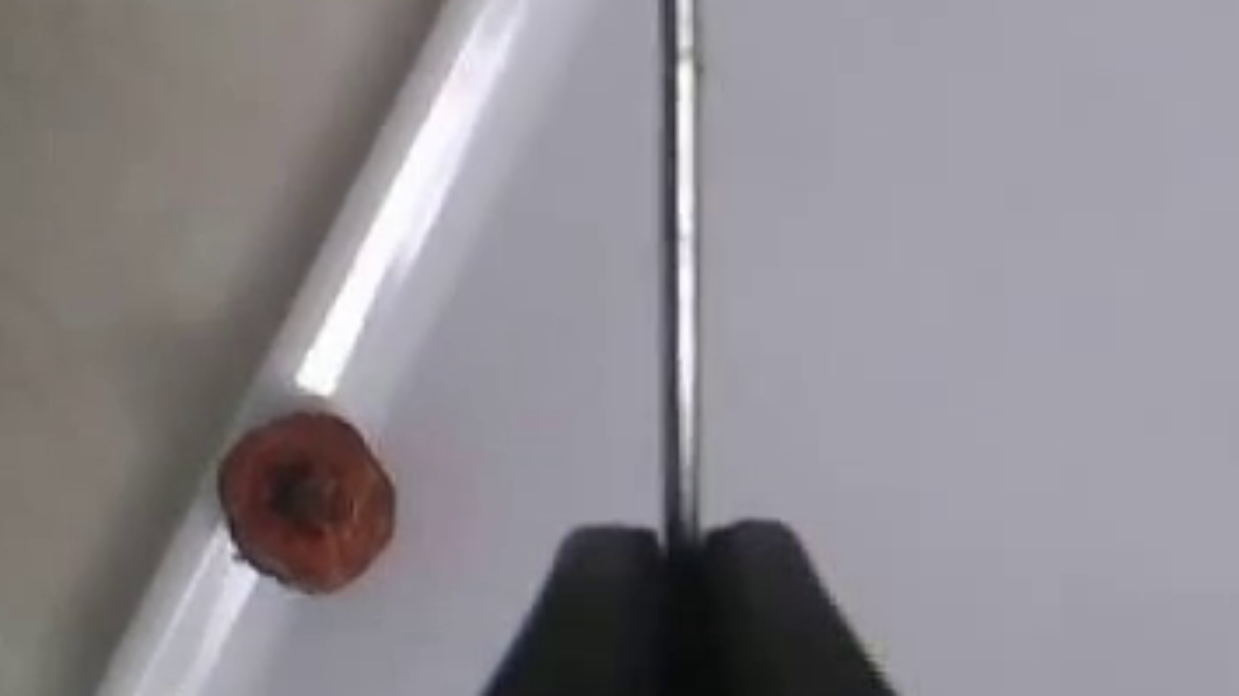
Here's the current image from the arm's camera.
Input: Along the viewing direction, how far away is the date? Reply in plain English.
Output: The depth is 25 centimeters.
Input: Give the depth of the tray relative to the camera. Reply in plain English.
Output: Depth: 23 centimeters.
